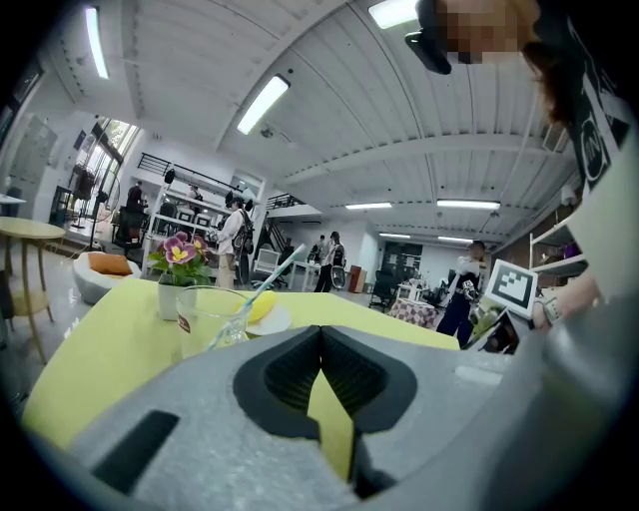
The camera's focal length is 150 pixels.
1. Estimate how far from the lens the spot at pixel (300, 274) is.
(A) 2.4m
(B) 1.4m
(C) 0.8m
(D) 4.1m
(D)
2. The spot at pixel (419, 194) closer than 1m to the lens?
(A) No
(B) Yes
(A)
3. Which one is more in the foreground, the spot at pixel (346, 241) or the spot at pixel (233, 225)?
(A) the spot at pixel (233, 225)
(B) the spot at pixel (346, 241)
(A)
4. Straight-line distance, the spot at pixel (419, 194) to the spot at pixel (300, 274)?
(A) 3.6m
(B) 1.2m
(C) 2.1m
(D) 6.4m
(A)
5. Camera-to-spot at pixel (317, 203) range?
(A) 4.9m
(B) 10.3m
(A)
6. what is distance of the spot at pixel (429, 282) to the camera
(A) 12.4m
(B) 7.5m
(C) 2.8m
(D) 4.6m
(D)
